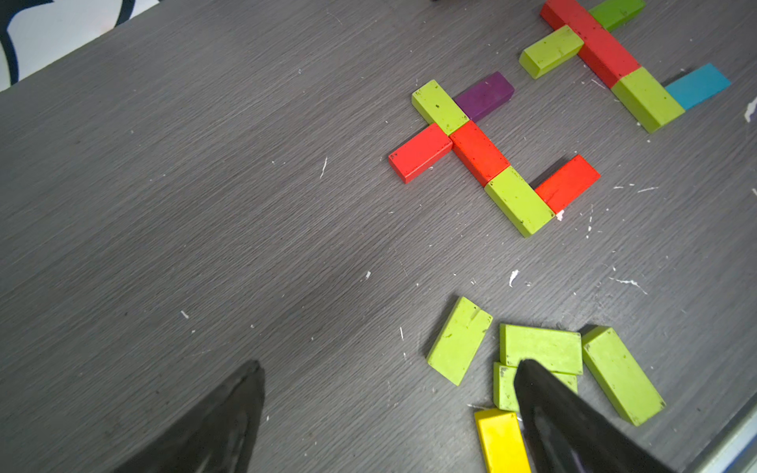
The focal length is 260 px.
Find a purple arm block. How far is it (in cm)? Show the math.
Position in the image: (479, 101)
Edges: (463, 111), (508, 81)
Span in pixels = √((508 - 463)² + (111 - 81)²) = 54 px
Actual span ≈ 5.7 cm
Distance = focal length × actual span / span in pixels = 260 × 5.7 / 54 = 27.4 cm
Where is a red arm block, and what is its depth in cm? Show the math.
Position in the image: (566, 184)
Edges: (545, 202), (589, 164)
Span in pixels = √((589 - 545)² + (202 - 164)²) = 58 px
Actual span ≈ 5.7 cm
Distance = focal length × actual span / span in pixels = 260 × 5.7 / 58 = 25.6 cm
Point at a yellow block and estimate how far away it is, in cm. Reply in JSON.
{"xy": [503, 447], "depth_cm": 19.7}
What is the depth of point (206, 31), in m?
0.344
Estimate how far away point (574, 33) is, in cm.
28.8
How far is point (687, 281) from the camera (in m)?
0.233
